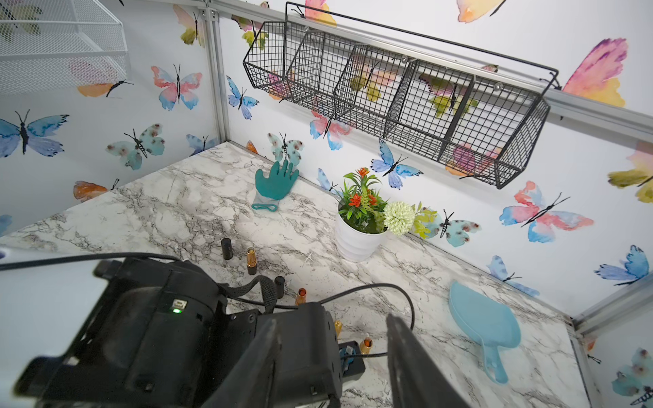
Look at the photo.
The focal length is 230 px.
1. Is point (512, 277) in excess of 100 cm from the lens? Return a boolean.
False
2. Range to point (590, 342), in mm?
Roughly 525 mm.
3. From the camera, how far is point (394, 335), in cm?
Point (394, 335) sits about 8.5 cm away.
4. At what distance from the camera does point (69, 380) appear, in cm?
Approximately 8.9 cm.
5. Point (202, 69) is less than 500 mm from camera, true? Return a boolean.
False
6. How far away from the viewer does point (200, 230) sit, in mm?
That's 537 mm.
